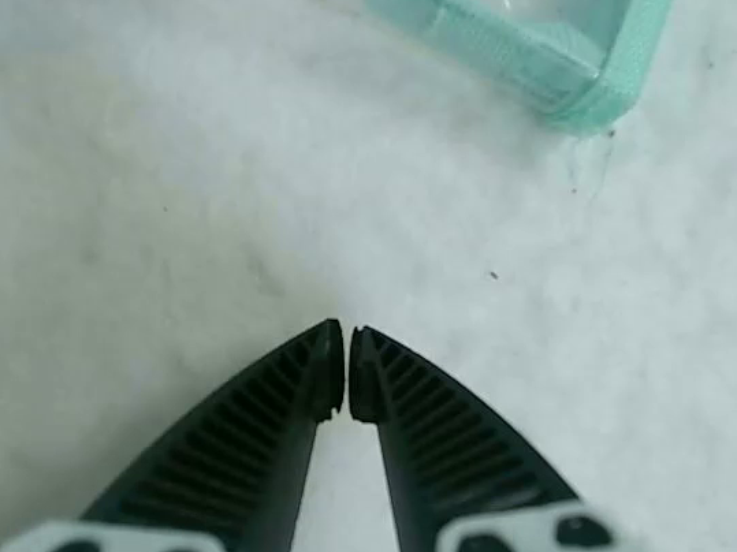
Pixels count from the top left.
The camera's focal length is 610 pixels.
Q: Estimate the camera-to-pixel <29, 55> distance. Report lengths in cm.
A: 16.5cm
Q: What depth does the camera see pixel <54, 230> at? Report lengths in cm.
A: 16.1cm
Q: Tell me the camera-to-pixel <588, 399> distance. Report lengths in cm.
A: 18.0cm
